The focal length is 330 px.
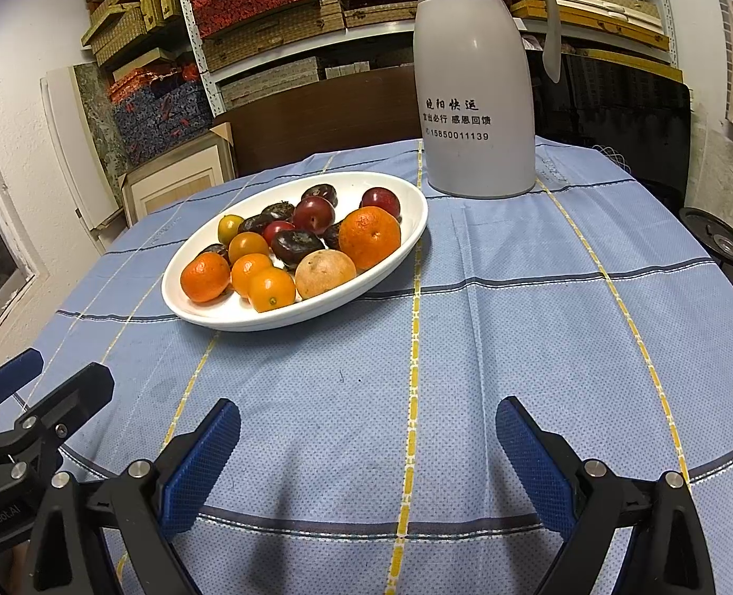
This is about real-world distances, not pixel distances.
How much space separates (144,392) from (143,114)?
152.2 cm

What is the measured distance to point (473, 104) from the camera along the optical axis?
0.894 feet

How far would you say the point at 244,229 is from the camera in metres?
0.302

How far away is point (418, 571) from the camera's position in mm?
100

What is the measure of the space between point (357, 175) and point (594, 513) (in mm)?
376

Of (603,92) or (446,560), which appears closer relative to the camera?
(446,560)

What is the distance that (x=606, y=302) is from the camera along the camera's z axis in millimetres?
188

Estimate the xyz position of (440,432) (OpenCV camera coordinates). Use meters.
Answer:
(0.038, 0.068, 0.152)

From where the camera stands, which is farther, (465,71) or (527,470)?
(465,71)

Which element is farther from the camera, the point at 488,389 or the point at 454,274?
the point at 454,274

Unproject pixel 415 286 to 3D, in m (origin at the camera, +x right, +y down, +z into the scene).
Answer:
(0.037, -0.008, 0.242)

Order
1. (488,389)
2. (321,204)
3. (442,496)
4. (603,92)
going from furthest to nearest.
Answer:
(603,92)
(321,204)
(488,389)
(442,496)

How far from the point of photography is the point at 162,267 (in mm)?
373

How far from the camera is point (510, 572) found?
89 mm

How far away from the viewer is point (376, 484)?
137 mm

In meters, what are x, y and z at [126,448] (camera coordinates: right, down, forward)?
(-0.176, 0.108, 0.169)

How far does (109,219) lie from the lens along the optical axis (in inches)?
44.42

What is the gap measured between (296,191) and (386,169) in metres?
0.143

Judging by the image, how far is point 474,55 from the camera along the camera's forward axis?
0.242 metres

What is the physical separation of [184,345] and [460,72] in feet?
1.188

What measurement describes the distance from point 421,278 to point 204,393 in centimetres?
18.2

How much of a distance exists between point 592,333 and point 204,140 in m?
1.321

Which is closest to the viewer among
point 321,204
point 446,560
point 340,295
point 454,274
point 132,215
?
point 446,560
